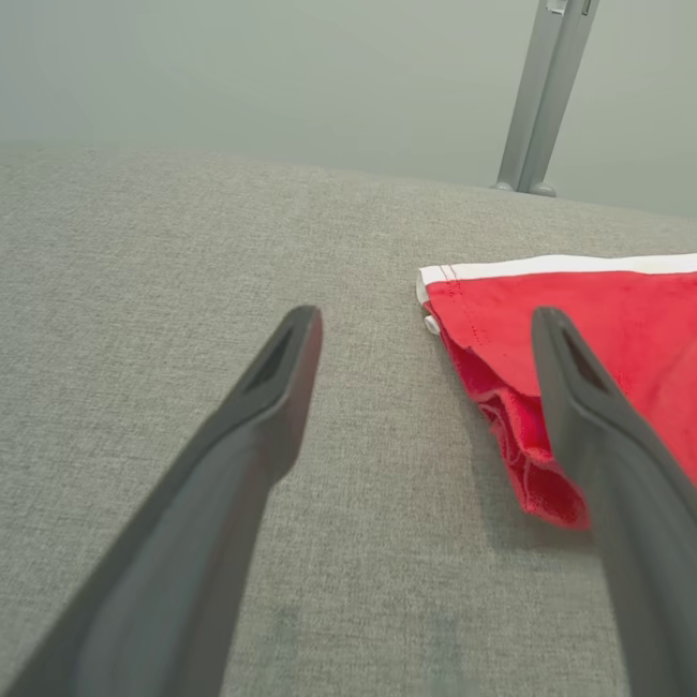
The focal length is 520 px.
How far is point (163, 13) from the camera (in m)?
0.634
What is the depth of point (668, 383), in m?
0.224
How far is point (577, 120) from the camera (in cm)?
71.0
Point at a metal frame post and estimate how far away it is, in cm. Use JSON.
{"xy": [536, 110], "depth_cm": 69.6}
